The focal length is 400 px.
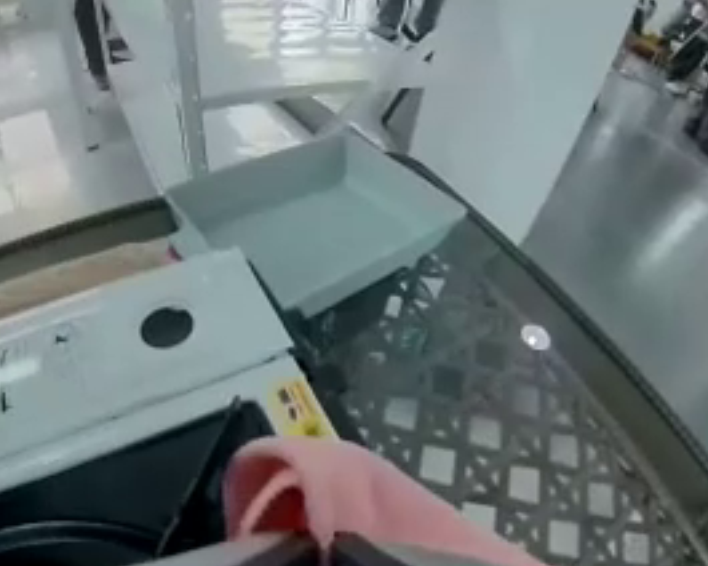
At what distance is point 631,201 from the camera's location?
1.583 m

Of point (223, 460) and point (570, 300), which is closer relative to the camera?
point (223, 460)

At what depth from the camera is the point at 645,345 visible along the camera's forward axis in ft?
3.461

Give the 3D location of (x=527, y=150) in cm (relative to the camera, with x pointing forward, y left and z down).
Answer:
(73.5, -33.1, -25.7)

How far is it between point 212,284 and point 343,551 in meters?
0.130

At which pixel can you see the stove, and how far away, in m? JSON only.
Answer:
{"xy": [22, 396], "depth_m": 0.122}

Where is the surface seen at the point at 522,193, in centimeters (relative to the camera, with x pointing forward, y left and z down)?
(82.3, -35.6, -19.4)

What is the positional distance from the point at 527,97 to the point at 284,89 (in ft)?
1.378

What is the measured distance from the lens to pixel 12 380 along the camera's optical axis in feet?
0.411

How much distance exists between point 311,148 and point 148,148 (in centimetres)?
133.5

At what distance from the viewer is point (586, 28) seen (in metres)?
0.570

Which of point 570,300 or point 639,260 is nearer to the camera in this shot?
point 570,300

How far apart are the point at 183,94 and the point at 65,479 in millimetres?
596

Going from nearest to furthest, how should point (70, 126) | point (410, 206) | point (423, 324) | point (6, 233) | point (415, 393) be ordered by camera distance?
point (415, 393)
point (423, 324)
point (410, 206)
point (6, 233)
point (70, 126)

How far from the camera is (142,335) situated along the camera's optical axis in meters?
0.153

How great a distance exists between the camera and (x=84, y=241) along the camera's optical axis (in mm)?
310

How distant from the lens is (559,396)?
27.3 cm

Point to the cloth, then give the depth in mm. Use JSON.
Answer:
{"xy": [351, 508], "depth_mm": 104}

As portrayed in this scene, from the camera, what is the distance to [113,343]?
0.483ft
